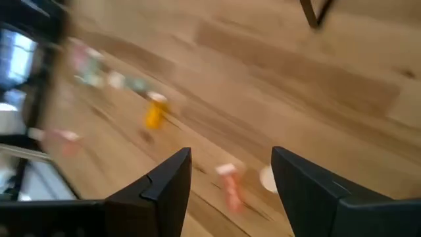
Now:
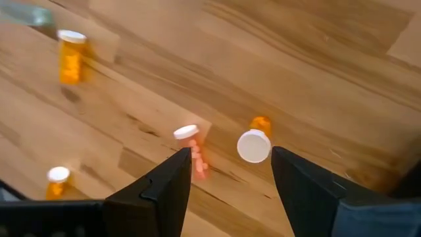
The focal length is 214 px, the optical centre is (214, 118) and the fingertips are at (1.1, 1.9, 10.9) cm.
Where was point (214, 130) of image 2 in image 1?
[250, 172]
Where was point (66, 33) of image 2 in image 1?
[155, 95]
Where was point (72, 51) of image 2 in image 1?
[156, 107]
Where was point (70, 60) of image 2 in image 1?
[153, 112]
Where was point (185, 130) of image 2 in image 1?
[224, 167]
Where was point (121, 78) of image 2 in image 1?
[185, 127]
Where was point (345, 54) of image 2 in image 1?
[351, 116]
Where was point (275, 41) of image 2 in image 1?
[298, 105]
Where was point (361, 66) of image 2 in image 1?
[366, 125]
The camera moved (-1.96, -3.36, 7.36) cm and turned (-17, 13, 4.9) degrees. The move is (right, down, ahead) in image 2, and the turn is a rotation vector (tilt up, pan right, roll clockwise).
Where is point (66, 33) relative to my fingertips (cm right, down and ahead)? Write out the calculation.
Match in image 1: (155, 95)
Lens distortion: small, but the shift is too small to rely on once the turn is undone
Estimated depth ≈ 25.5 cm
Right of the camera ≈ -17.8 cm
Down from the camera ≈ -10.3 cm
Offset = (right, down, depth) − fingertips = (-17.8, -10.3, 25.5) − (1.1, 1.9, 10.9) = (-18.9, -12.2, 14.6) cm
Is that point where the fingertips would close? no
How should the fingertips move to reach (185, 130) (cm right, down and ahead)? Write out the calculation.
Match in image 1: (224, 167)
Lens distortion: small
With the camera's turn undone = (224, 167) rotated by (17, -13, -4.9) degrees = (176, 104)
Shift in y = 104 − 130 = -26 px
Pixels from centre = 104 − 118 = -14 px
Depth = (focal length × move down − pixels from centre × move ahead) ÷ shift = (214 × (-3.36) − (-14) × 7.36) ÷ (-26) = (-719.04 − (-103.04)) ÷ (-26) = -616 ÷ (-26) = 23.7 cm
Right of the camera = (x − centre x) × depth ÷ focal length = (185 − 214) × 23.7 ÷ 214 = -3.2 cm
Down from the camera = (y − centre y) × depth ÷ focal length = (130 − 118) × 23.7 ÷ 214 = 1.3 cm
Offset = (right, down, depth) − fingertips = (-3.2, 1.3, 23.7) − (1.1, 1.9, 10.9) = (-4.3, -0.6, 12.8) cm
Is that point where the fingertips would close? no
